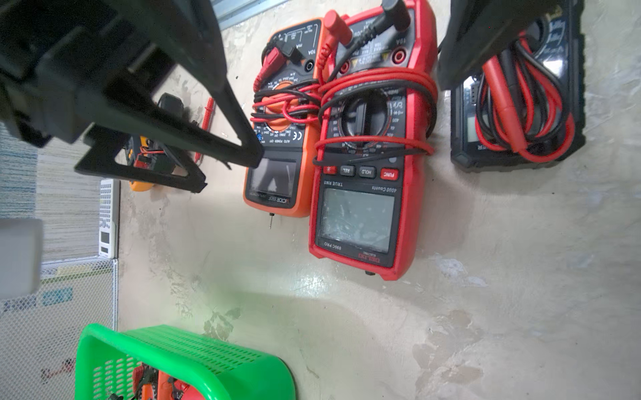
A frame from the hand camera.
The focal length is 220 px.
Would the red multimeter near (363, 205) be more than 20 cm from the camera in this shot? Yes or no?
No
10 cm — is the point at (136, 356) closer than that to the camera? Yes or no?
No
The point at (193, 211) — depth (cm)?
35.6 cm
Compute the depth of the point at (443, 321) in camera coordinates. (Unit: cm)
17.5 cm
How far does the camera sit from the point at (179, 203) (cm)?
37.8 cm
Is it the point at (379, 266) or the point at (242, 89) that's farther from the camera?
The point at (242, 89)
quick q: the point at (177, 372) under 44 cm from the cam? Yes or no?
Yes
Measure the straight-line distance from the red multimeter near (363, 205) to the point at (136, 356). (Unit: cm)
27.4 cm
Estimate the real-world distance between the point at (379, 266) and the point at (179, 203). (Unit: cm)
36.9 cm
